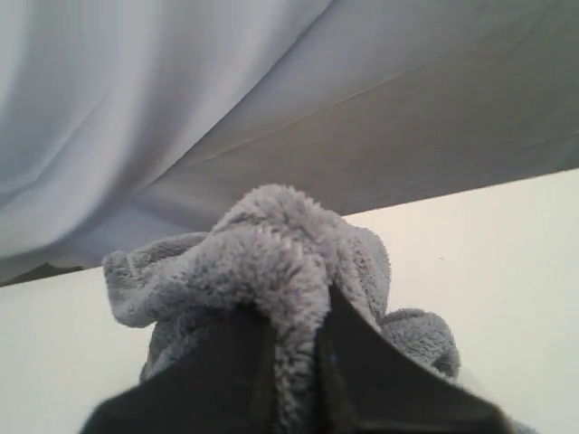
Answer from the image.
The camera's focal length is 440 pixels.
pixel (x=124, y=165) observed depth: 98.4 cm.
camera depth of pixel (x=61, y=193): 109.2 cm.
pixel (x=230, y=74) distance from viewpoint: 78.5 cm.
